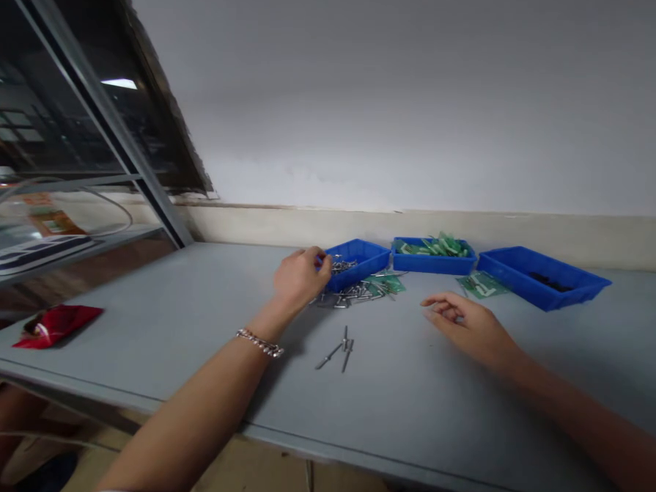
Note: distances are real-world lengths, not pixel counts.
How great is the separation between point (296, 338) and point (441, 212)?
380 mm

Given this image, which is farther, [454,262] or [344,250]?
[344,250]

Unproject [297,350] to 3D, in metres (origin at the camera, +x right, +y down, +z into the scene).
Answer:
(-0.036, 0.167, 0.281)

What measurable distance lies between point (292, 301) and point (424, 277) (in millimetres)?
251

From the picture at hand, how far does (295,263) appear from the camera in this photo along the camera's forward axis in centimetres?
29.7

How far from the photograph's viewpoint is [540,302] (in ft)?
0.961

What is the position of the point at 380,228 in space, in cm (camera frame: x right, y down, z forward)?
(11.3, -4.8, 47.2)

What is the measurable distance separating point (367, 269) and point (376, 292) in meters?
0.059

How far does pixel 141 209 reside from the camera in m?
0.687

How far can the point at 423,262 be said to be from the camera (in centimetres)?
39.8

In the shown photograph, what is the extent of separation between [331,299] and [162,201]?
510 millimetres

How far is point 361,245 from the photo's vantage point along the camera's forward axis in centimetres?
46.9

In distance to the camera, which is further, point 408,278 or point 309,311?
point 408,278

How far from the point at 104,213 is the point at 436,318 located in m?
0.948

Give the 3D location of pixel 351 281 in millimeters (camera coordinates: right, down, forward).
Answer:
(43, 81, 388)

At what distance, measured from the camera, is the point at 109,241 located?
553 mm

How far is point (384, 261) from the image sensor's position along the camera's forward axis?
0.424 meters

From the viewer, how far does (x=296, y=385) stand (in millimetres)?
245

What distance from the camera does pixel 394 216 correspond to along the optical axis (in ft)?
1.492

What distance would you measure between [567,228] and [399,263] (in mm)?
314
